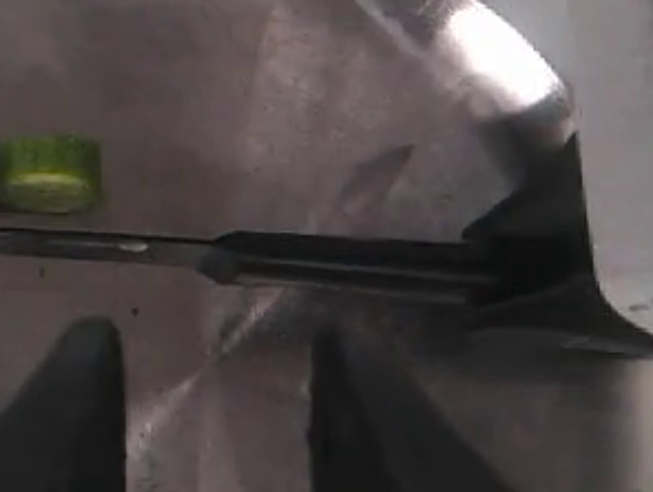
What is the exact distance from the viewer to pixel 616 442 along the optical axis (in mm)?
309

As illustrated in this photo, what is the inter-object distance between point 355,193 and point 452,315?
0.137 feet

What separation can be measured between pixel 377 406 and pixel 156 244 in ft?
0.64

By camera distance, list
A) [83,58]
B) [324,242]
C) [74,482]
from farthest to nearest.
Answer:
1. [83,58]
2. [324,242]
3. [74,482]

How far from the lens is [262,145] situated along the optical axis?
0.991ft

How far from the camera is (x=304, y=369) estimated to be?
0.968 feet

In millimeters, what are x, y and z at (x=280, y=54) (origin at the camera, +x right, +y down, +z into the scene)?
(-13, -54, 307)

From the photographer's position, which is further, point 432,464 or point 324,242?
point 324,242

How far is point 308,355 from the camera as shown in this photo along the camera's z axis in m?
0.30

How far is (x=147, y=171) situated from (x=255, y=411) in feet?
0.23

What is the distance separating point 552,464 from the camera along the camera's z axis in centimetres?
30.7

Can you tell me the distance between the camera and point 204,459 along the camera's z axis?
0.28 m

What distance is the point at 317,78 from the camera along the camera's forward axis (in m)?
0.31

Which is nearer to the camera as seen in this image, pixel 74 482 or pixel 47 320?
pixel 74 482

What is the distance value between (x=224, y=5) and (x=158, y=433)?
118 millimetres

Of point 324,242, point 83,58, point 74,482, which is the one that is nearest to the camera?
point 74,482

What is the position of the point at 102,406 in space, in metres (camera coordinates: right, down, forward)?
(-0.020, 0.014, 0.099)

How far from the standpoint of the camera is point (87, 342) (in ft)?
0.36

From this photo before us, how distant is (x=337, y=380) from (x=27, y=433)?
0.095 feet

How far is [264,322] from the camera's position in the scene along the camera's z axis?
29.4cm

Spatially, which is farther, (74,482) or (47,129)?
(47,129)

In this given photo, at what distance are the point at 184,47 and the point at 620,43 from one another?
16.7 cm

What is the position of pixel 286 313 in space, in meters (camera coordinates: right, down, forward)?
(-0.011, 0.018, 0.296)
